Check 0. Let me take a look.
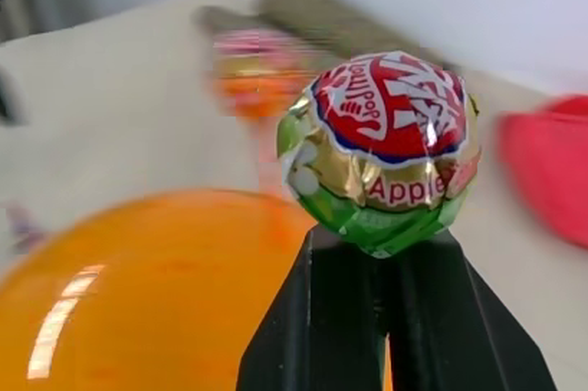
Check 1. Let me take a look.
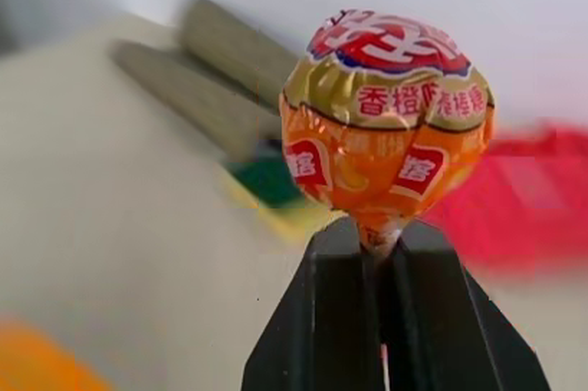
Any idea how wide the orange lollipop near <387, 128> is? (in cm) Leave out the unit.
3
